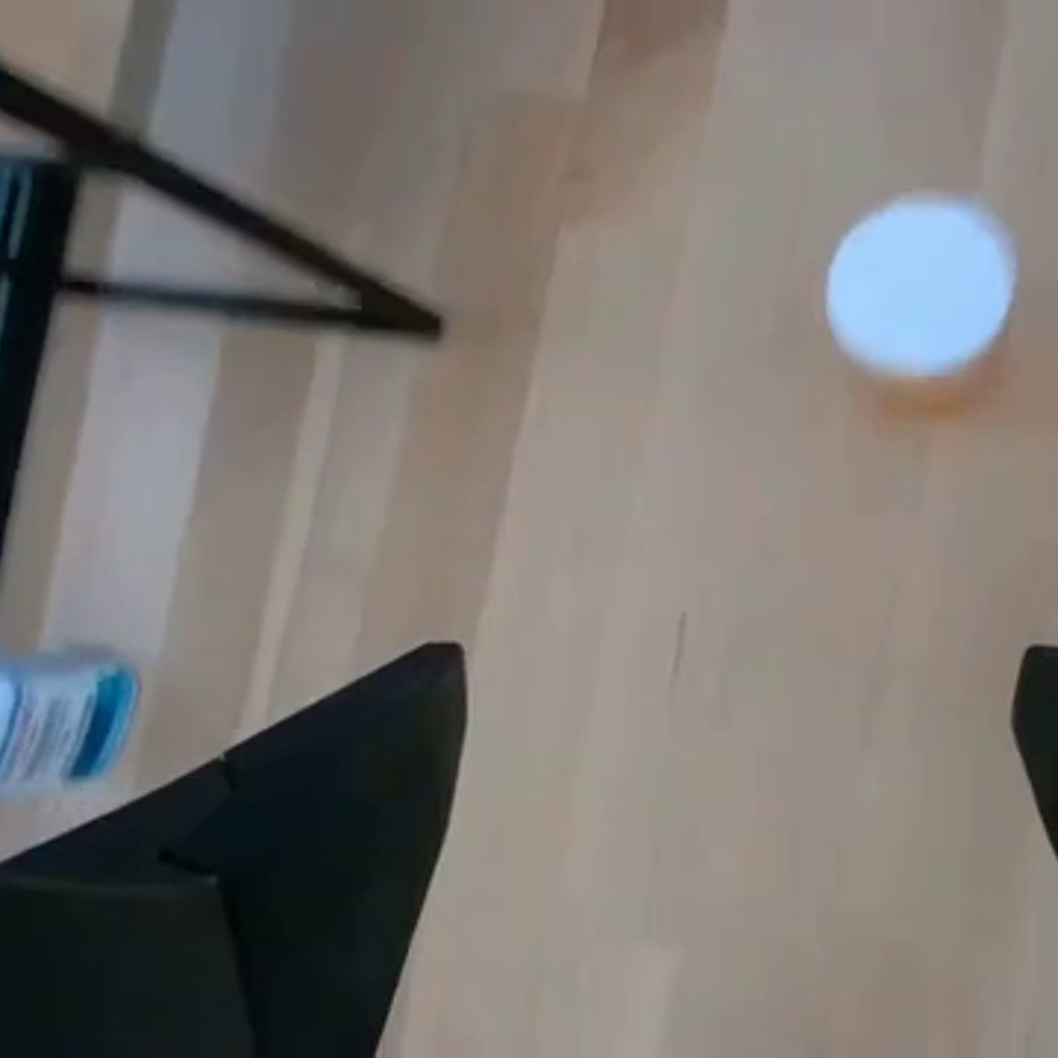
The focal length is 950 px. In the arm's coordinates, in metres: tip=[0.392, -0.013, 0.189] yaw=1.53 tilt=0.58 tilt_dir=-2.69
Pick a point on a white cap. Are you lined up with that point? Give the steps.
White cap: pixel (921, 289)
Going straight down, the gripper lands at: (878, 694)
Error right in the image ~ 0.021 m
Error up in the image ~ 0.100 m
Image right, in the arm's axes = (cos(yaw), sin(yaw)) = (cos(1.53), sin(1.53)) = (0.041, 0.999)
Image up, in the arm's axes = (-sin(yaw), cos(yaw)) = (-0.999, 0.041)
Move = error right * image right + error up * image up = 0.021 * (0.041, 0.999) + 0.100 * (-0.999, 0.041) = (-0.099, 0.025) m
Target = tip + move = (0.392, -0.013) + (-0.099, 0.025) = (0.293, 0.012) m
Distance to move = sqrt((-0.099)**2 + 0.025**2) = 0.102 m
Lined up (within 0.02 m)? 0.102 >= 0.02, so no
